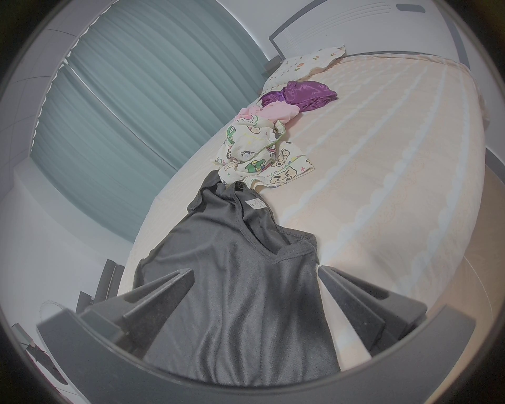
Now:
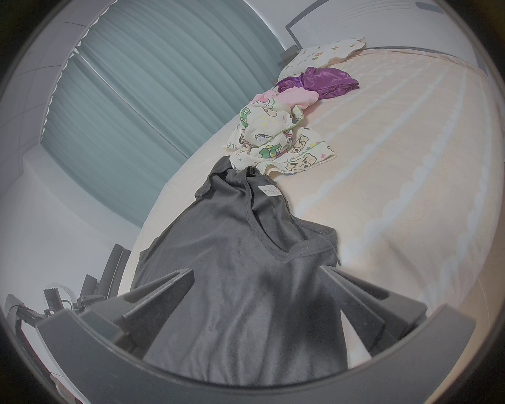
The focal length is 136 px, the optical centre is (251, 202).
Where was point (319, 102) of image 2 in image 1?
[301, 115]
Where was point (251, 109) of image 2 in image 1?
[237, 127]
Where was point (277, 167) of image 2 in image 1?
[262, 181]
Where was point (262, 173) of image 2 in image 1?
[249, 187]
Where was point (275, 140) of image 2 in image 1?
[259, 156]
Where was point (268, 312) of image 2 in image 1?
[260, 310]
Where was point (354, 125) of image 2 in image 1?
[331, 137]
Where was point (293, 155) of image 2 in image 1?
[277, 169]
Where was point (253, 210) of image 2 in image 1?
[244, 219]
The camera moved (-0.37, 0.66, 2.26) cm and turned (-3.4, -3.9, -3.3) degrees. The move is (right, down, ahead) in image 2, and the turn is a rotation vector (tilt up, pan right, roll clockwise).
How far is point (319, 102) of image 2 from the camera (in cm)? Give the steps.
Match in image 1: (301, 115)
Lens distortion: too large to triangulate
Depth ≈ 30.3 cm
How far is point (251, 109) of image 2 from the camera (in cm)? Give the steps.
Match in image 1: (237, 127)
Lens distortion: too large to triangulate
Depth ≈ 23.0 cm
